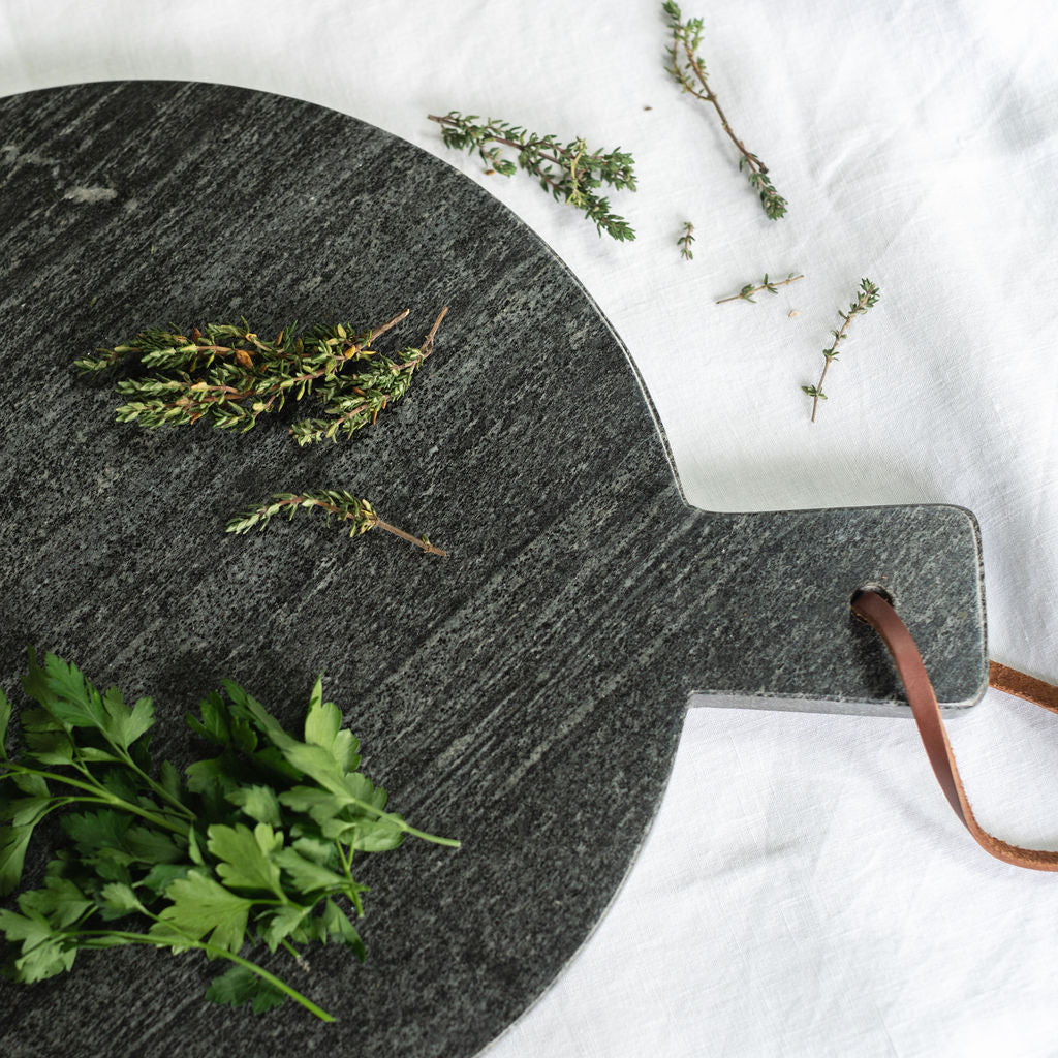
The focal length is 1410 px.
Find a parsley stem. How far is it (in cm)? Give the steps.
Location: (215, 954)
Opposite edges: (67, 934), (334, 1019)
Size in the image = √((334 - 67)² + (1019 - 934)²) = 280 px
Actual size ≈ 7.4 cm
Distance = focal length · actual size / size in the image = 1410 · 7.4 / 280 = 37.3 cm
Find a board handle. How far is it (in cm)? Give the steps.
Location: (818, 619)
Opposite edges: (702, 629), (983, 593)
Size in the image = √((983 - 702)² + (629 - 593)²) = 283 px
Actual size ≈ 8.2 cm
Distance = focal length · actual size / size in the image = 1410 · 8.2 / 283 = 40.9 cm
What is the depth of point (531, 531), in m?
0.415
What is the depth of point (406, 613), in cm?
41.2
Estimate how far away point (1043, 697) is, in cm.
42.9
